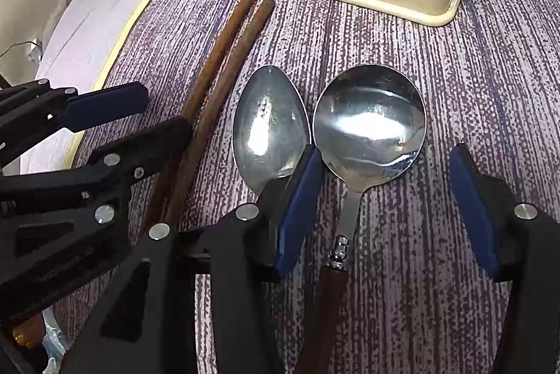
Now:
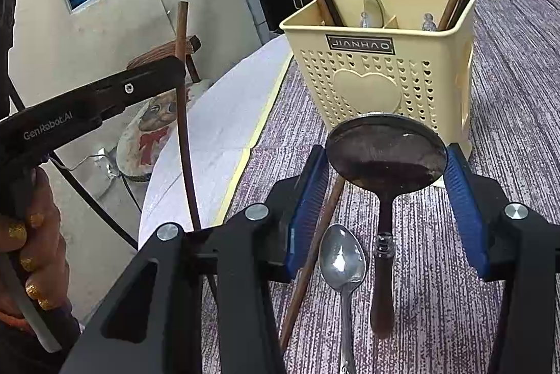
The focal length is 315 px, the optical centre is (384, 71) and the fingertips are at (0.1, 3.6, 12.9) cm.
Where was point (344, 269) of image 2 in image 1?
[272, 150]
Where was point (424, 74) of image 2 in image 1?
out of view
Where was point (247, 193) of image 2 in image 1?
[140, 37]
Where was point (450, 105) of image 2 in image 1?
out of view
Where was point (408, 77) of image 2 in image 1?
out of view
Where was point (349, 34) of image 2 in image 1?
out of view
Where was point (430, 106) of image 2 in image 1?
out of view
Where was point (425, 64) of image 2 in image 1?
out of view
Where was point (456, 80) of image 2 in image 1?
out of view
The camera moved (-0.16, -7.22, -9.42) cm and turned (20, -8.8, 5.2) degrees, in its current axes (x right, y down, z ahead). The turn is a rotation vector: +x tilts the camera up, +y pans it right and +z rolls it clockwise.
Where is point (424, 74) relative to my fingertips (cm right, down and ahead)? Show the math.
Same point in image 1: out of view, so can't triangulate
Estimated depth ≈ 20.0 cm
Right of the camera = (x - centre x) * depth / focal length = (424 - 384) * 20.0 / 315 = 2.5 cm
Down from the camera = (y - centre y) * depth / focal length = (74 - 71) * 20.0 / 315 = 0.2 cm
From the fingertips = (right, down, depth) - fingertips = (2.5, 0.2, 20.0) - (0.1, 3.6, 12.9) = (2.4, -3.4, 7.1) cm
Is that point where the fingertips would close? no
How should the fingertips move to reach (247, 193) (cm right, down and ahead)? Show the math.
Same point in image 1: (140, 37)
Lens distortion: too large to triangulate
Estimated depth ≈ 28.7 cm
Right of the camera ≈ -14.3 cm
Down from the camera ≈ 12.7 cm
From the fingertips = (right, down, depth) - fingertips = (-14.3, 12.7, 28.7) - (0.1, 3.6, 12.9) = (-14.4, 9.1, 15.8) cm
Is that point where the fingertips would close? no
